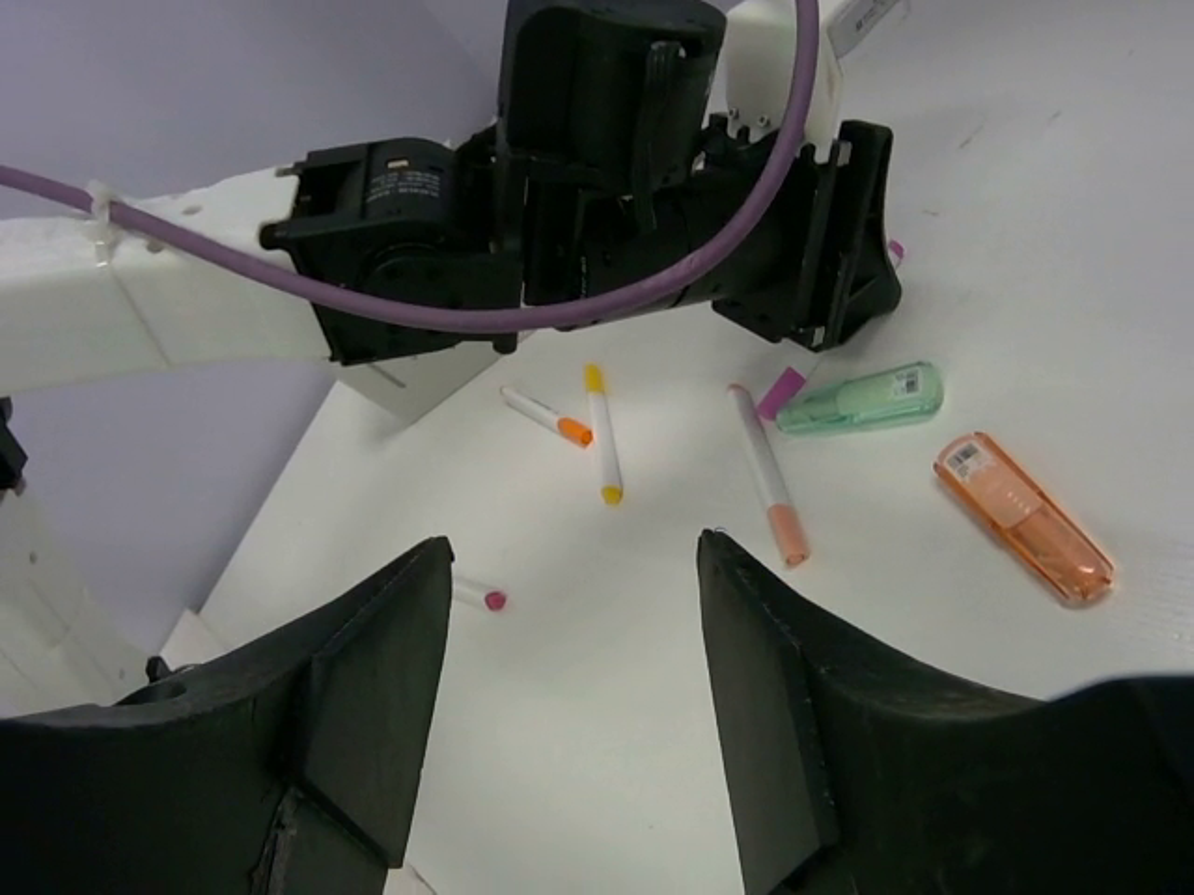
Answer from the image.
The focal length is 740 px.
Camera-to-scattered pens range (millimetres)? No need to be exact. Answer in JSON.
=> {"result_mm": 491}
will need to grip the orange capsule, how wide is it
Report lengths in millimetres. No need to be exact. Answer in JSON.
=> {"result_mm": 25}
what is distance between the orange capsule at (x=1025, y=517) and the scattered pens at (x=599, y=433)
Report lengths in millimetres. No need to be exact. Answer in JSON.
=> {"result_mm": 265}
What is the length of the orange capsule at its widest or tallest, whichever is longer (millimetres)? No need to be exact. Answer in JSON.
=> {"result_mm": 84}
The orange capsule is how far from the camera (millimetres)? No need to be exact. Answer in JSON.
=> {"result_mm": 292}
